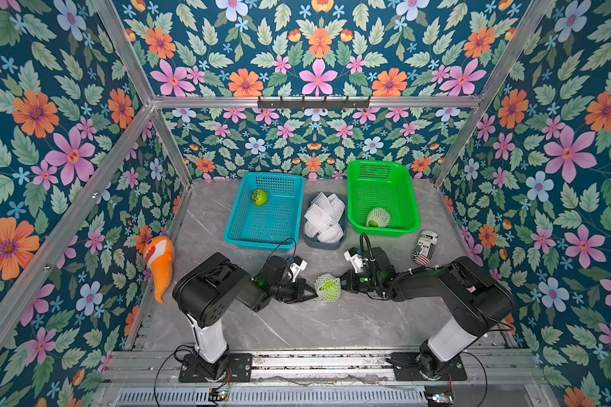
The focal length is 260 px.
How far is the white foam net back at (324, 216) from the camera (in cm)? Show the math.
Actual size ~ 19.7 cm
Edges: (323, 240), (324, 192)
Apparent size = sqrt((324 - 323)**2 + (240 - 192)**2) = 48 px
Depth = focal length * actual size / apparent size = 260 * 19.7 / 48 = 106.7 cm
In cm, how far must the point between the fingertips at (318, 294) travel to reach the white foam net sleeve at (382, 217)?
37.7
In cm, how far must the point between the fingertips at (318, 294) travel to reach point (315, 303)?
3.0
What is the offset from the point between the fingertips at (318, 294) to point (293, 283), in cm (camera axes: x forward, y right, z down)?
-4.2, -8.2, -5.0
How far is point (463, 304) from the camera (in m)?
0.471
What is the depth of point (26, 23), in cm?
54.4
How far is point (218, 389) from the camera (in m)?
0.725
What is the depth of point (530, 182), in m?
0.780
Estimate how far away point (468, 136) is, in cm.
104.9
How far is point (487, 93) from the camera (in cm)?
90.8
